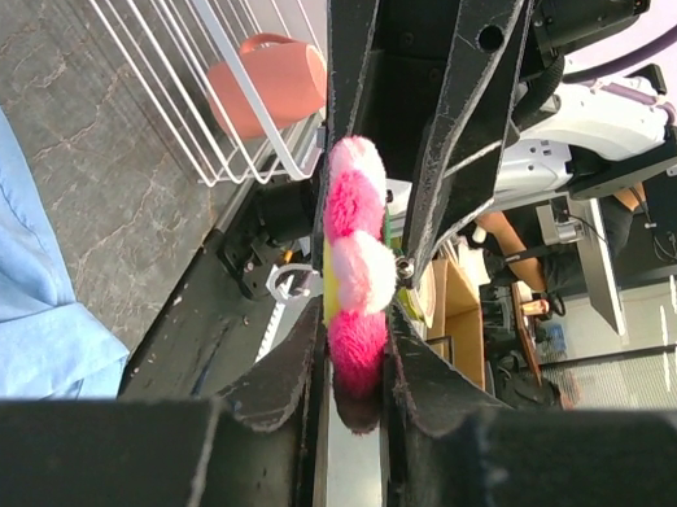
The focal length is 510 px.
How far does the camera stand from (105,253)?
0.374 meters

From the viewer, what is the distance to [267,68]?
0.474 meters

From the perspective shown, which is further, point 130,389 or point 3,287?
point 130,389

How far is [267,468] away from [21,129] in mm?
359

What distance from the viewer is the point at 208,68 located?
547 mm

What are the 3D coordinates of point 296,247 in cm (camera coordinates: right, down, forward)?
(-5.3, -0.8, 64.9)

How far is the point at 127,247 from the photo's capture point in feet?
1.291

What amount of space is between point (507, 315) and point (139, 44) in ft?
11.144

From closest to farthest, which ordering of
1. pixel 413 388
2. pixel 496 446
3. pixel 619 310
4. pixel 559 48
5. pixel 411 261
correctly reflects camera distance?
pixel 496 446 < pixel 413 388 < pixel 411 261 < pixel 559 48 < pixel 619 310

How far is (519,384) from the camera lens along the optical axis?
12.793ft

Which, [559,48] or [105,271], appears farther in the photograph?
[105,271]

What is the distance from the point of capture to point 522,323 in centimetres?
335.7

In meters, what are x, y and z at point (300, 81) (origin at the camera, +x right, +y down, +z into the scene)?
(-0.035, -0.161, 0.470)

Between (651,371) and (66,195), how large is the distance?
4.689 meters

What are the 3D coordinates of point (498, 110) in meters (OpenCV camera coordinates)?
(0.057, -0.051, 0.177)

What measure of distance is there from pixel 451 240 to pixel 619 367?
3.395 meters

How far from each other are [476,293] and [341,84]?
1.359 metres

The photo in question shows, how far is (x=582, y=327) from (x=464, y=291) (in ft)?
11.218

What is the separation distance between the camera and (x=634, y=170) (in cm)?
45.6

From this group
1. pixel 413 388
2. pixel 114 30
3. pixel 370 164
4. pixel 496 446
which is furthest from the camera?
pixel 114 30

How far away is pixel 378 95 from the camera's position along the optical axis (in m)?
0.188

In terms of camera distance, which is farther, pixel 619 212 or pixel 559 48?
pixel 619 212

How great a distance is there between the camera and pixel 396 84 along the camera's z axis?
0.189m
